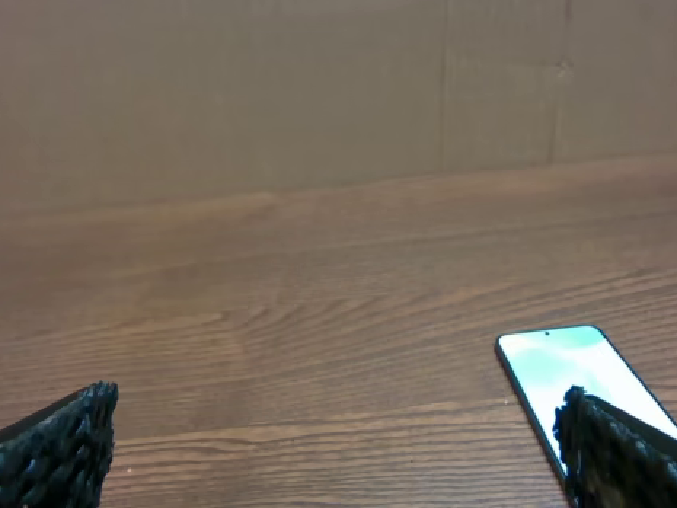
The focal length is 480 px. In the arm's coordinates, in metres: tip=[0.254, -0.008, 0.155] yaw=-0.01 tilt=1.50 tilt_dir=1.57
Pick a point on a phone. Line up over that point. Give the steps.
Phone: pixel (555, 357)
Where the gripper would land: below the picture
Gap right in the picture ≈ 0.133 m
Gap up in the picture ≈ 0.172 m
Picture right, in the arm's axes = (cos(yaw), sin(yaw)) = (cos(-0.01), sin(-0.01)) = (1.000, -0.010)
Picture up, in the arm's axes = (-sin(yaw), cos(yaw)) = (0.010, 1.000)
Move = gap right × picture right + gap up × picture up = 0.133 × (1.000, -0.010) + 0.172 × (0.010, 1.000) = (0.135, 0.171) m
Goal = tip + move = (0.254, -0.008) + (0.135, 0.171) = (0.389, 0.163) m
Distance to move = √(0.135² + 0.171²) = 0.218 m
Lined up before the move (within 0.02 m)? 0.218 ≥ 0.02, so no
